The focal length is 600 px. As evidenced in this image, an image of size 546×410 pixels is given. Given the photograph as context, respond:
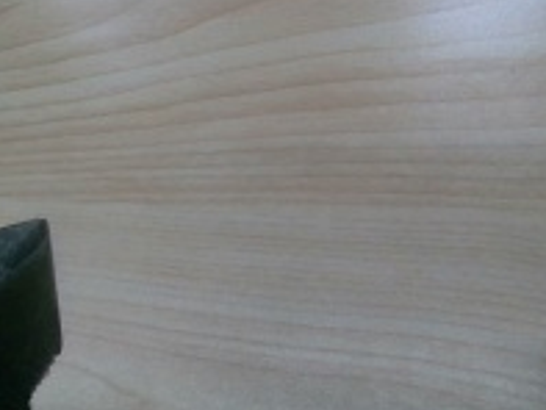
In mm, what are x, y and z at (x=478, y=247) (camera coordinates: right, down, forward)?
(43, 9, 126)

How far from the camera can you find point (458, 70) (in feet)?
0.51

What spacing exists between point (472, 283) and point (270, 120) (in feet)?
0.22

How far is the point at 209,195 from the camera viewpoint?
0.487ft

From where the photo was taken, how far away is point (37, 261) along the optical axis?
8.6cm

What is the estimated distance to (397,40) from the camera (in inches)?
6.57

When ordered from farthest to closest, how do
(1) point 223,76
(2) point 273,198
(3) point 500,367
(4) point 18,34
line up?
1. (4) point 18,34
2. (1) point 223,76
3. (2) point 273,198
4. (3) point 500,367

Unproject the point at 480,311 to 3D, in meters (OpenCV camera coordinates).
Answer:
(0.041, 0.021, 0.118)

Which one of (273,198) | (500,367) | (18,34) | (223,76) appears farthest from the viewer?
(18,34)

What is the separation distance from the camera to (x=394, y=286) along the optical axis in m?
0.12

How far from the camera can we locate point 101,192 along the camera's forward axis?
15.6 centimetres

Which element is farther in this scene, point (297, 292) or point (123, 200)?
point (123, 200)

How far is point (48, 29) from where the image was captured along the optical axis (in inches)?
8.09

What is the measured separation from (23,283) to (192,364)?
0.05 meters

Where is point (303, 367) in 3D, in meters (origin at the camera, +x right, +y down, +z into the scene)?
(0.006, 0.032, 0.118)

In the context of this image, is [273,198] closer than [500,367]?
No

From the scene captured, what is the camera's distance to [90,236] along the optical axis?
0.486 feet

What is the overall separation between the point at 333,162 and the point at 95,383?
0.242ft

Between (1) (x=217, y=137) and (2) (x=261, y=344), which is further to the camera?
(1) (x=217, y=137)

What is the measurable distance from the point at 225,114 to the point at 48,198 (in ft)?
0.17

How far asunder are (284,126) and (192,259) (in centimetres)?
4.3

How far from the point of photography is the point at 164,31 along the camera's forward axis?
0.19 metres
